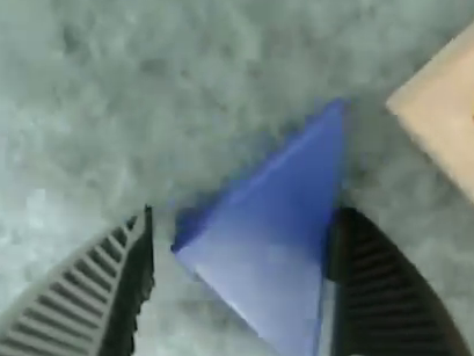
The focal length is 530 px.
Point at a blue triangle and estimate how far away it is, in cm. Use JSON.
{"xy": [254, 244], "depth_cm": 10.6}
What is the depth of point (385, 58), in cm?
10.1
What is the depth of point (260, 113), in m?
0.105
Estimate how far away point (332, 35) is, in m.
0.099
